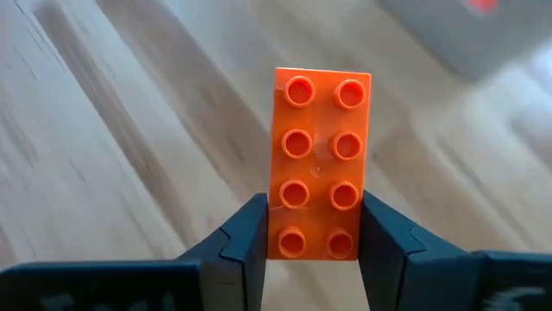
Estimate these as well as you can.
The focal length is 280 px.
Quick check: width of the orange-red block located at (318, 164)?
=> 3.0 centimeters
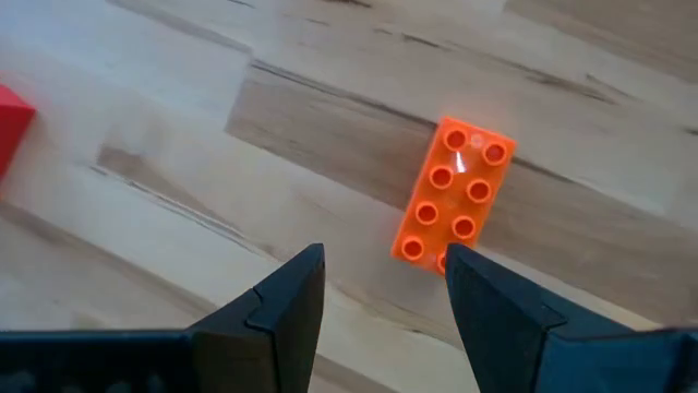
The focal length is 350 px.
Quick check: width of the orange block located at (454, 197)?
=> 3.2 centimeters
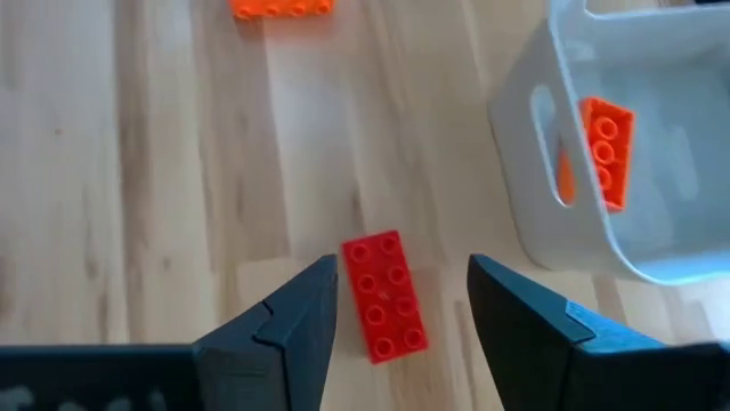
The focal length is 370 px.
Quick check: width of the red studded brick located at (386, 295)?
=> 3.1 centimeters
